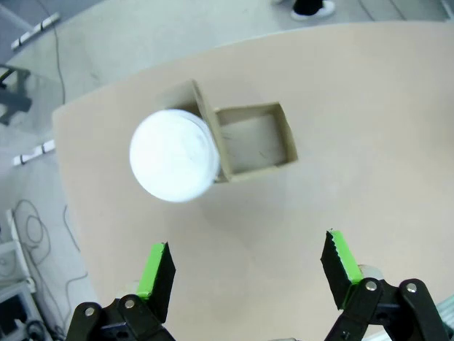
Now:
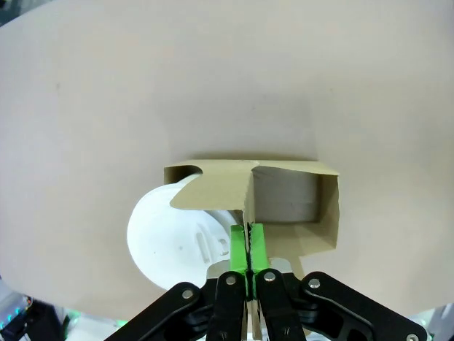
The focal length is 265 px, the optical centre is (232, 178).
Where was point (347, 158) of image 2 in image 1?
[453, 157]
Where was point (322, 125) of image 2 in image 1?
[437, 139]
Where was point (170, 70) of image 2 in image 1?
[340, 120]
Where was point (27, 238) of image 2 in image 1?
[195, 316]
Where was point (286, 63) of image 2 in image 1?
[409, 102]
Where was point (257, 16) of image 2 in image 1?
[383, 70]
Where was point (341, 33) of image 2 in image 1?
[428, 74]
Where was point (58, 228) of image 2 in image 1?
[246, 291]
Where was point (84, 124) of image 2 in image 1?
[271, 180]
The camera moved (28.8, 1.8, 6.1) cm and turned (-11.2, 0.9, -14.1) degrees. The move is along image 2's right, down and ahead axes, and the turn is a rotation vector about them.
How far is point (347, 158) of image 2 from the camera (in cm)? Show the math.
In image 1: (453, 157)
Lens distortion: too large to triangulate
Depth by eye ≈ 33.9 cm
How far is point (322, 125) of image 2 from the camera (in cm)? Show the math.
In image 1: (437, 139)
Lens distortion: too large to triangulate
Depth by eye ≈ 33.3 cm
